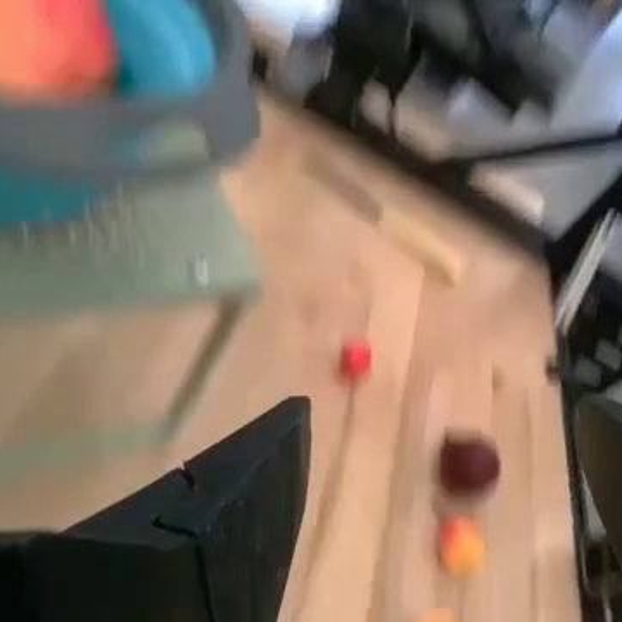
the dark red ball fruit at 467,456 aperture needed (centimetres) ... 4.5
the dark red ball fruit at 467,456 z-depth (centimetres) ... 42.8
